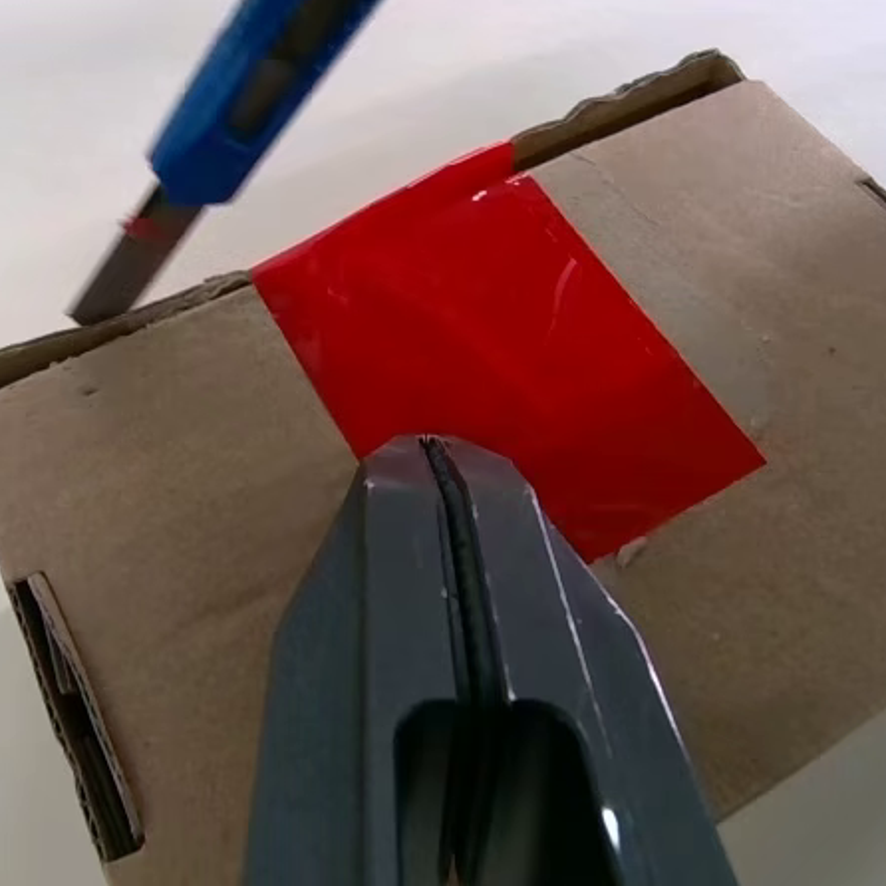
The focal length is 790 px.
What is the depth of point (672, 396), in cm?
10.9
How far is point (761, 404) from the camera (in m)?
0.108
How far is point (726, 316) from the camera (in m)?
0.114
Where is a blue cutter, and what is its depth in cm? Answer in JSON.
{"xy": [271, 54], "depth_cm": 9.1}
